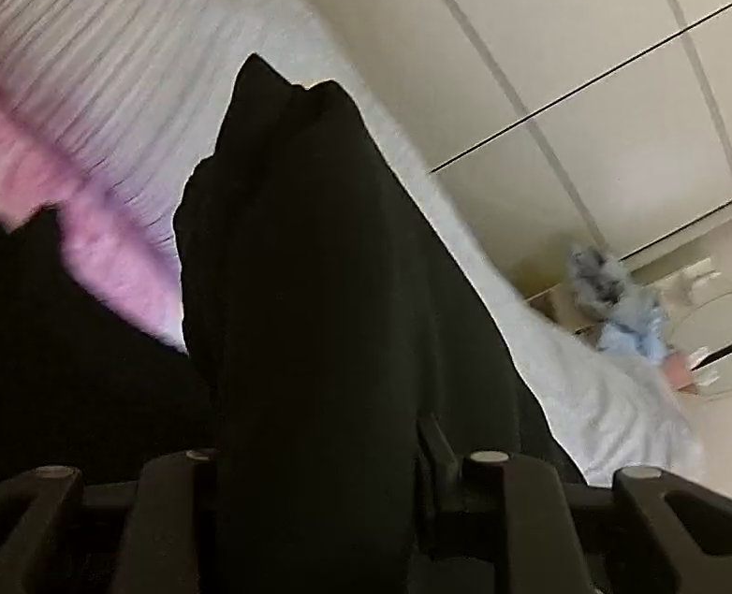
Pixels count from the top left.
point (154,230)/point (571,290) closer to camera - point (154,230)
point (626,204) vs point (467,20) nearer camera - point (467,20)
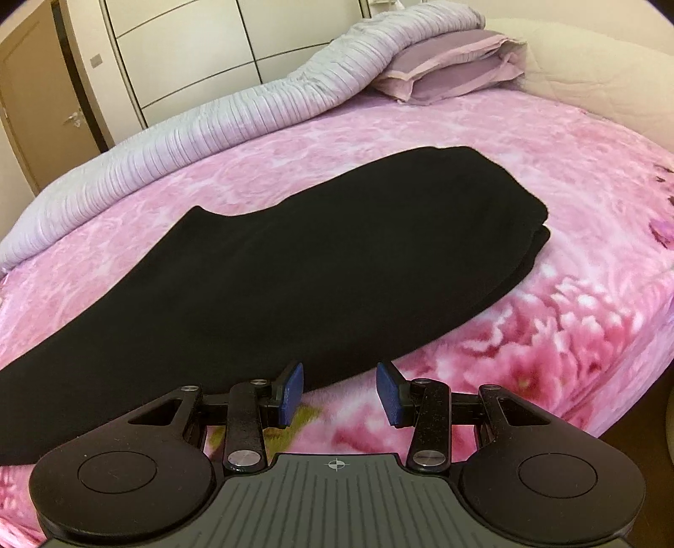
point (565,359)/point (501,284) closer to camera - point (565,359)
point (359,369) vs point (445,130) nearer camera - point (359,369)
